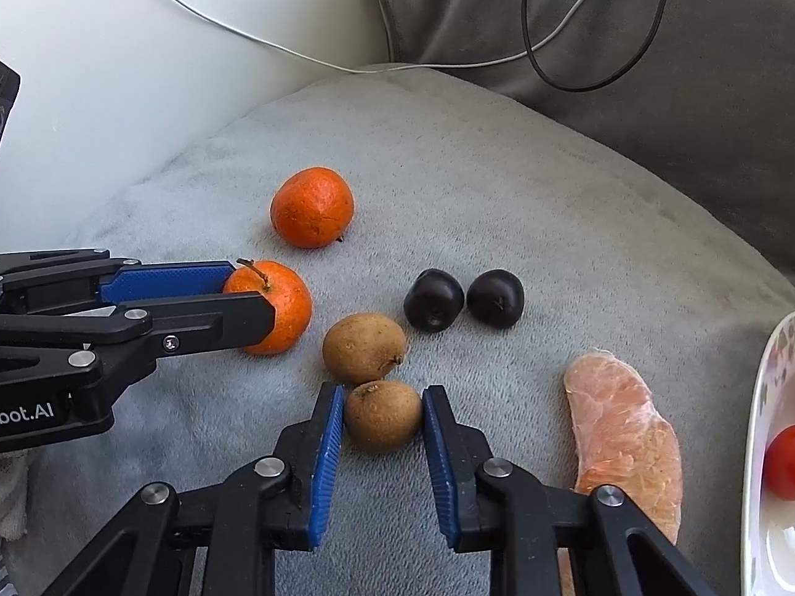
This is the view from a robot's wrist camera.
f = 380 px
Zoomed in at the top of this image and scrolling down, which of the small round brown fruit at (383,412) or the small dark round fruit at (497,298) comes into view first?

the small dark round fruit

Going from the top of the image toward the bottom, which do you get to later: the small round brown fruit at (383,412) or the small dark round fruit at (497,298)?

the small round brown fruit

